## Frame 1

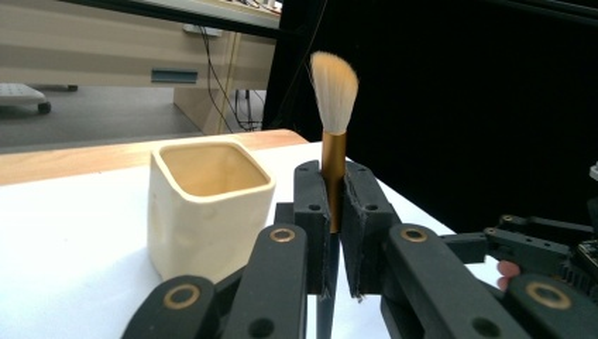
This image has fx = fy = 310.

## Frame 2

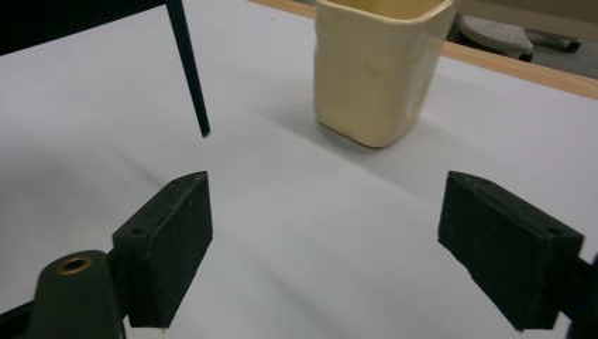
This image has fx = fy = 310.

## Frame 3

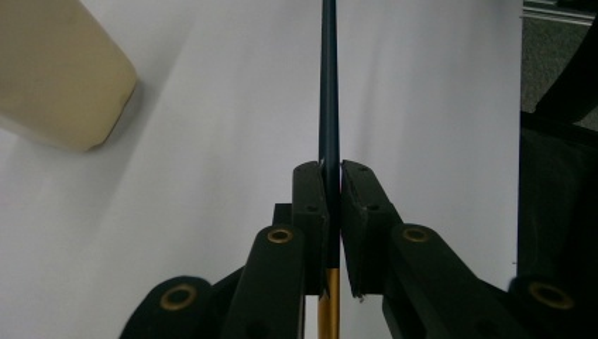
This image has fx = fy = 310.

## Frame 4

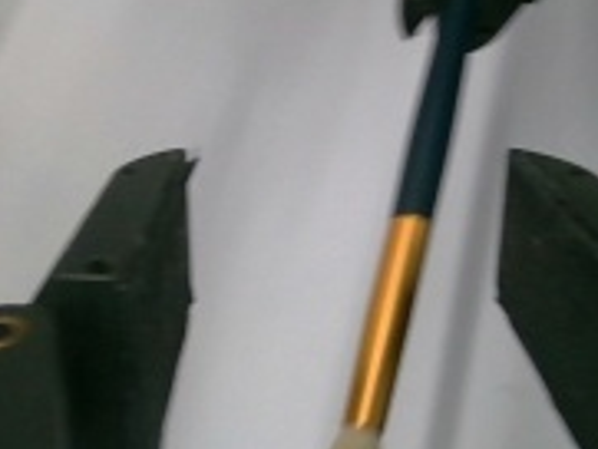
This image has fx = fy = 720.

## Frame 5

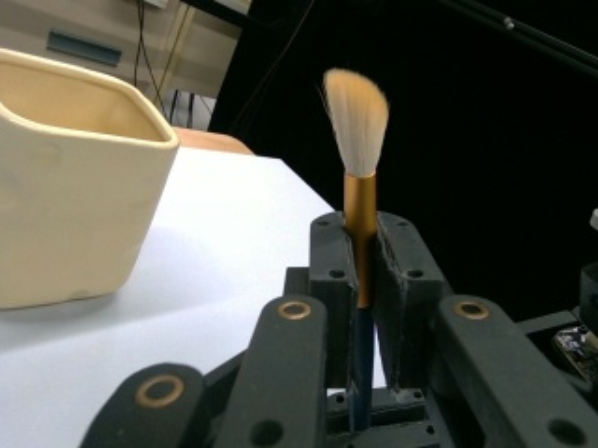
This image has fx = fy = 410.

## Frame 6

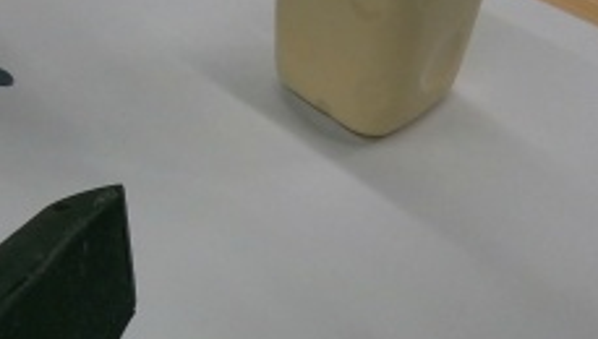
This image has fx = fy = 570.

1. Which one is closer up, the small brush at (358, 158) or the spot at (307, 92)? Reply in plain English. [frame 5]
Of the small brush at (358, 158) and the spot at (307, 92), the camera is closer to the small brush at (358, 158).
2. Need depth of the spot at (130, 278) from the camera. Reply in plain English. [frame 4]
The spot at (130, 278) lies at roughly 7.5 centimeters from the camera.
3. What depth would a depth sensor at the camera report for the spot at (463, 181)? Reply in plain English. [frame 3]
The spot at (463, 181) sits 20.8 centimeters from the camera.
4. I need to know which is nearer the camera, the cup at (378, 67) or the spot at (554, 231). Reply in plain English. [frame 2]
Comparing the cup at (378, 67) with the spot at (554, 231), the nearer to the camera is the spot at (554, 231).
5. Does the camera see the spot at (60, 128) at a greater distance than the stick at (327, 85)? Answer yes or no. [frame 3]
Yes
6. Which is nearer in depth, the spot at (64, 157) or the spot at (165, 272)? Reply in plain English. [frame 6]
Looking at the spot at (64, 157) and the spot at (165, 272), what sits nearer the lens is the spot at (165, 272).
